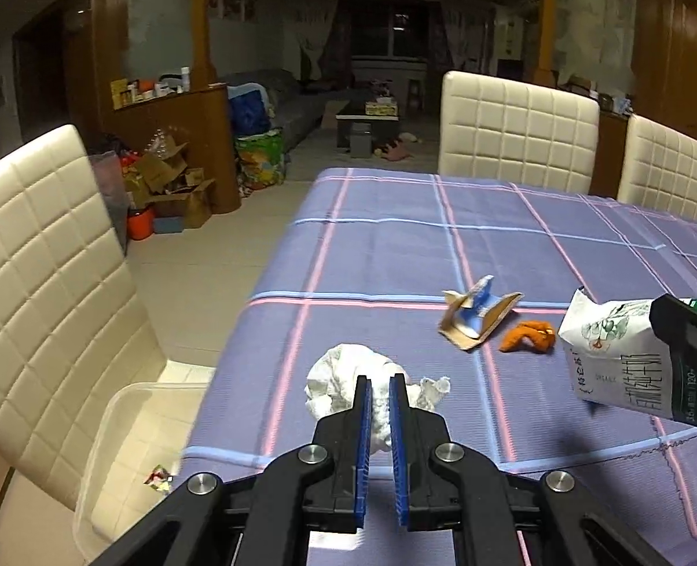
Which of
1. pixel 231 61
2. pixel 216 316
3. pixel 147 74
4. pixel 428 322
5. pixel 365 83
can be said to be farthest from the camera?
pixel 365 83

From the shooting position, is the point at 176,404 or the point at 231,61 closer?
the point at 176,404

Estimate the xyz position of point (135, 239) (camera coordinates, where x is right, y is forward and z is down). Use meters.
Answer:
(-1.472, 2.118, -0.303)

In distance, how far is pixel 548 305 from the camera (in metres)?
0.327

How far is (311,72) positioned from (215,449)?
20.450 feet

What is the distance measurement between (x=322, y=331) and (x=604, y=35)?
268.3 cm

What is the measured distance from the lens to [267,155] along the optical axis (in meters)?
2.552

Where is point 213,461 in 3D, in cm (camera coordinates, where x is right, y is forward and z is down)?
(-9.3, 20.5, 11.8)

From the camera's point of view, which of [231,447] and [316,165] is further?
[316,165]

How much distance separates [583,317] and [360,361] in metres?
0.122

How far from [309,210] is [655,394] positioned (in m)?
0.467

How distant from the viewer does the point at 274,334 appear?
0.305 metres

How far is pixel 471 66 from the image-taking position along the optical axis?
4.685 m

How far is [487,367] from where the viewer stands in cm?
26.7

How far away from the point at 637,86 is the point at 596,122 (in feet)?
5.946

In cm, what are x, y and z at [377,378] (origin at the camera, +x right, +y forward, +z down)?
(1.1, 13.5, 3.7)

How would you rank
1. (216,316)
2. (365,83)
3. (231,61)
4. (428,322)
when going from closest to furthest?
(428,322) < (216,316) < (231,61) < (365,83)

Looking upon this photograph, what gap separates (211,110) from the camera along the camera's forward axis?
1.940 metres

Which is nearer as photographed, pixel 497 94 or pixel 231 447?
pixel 231 447

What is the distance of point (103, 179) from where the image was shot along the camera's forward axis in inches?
66.41

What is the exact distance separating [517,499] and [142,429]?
1.814 feet

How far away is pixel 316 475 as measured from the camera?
7.2 centimetres

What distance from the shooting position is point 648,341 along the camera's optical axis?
0.109m
